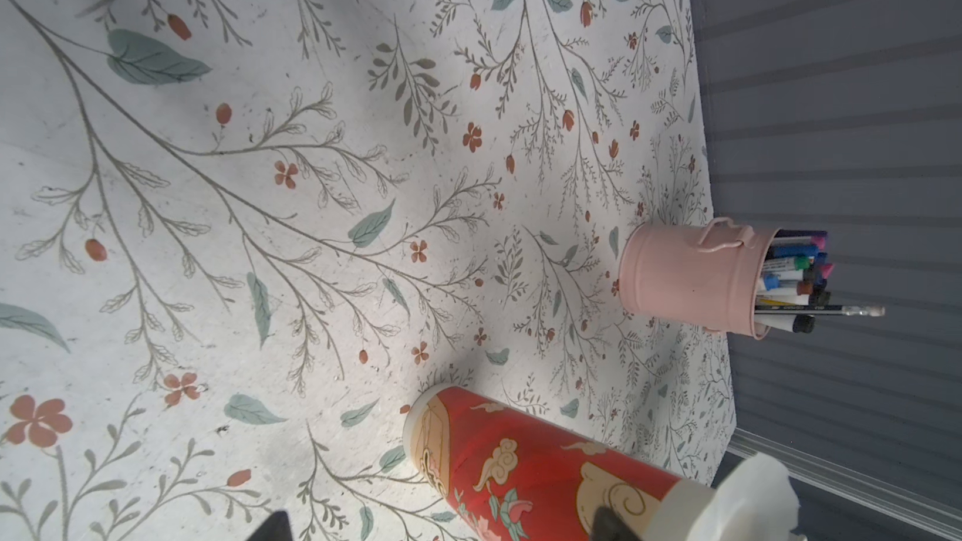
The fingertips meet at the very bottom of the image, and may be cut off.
which way to nudge the arm for the pink pen holder at (687, 270), left or right
A: left B: right
Answer:
B: right
How far must the end effector move forward until its tips are level with the pink pen holder at (687, 270)?
A: 508 millimetres B: 270 millimetres C: 956 millimetres D: 144 millimetres
Answer:
B: 270 millimetres
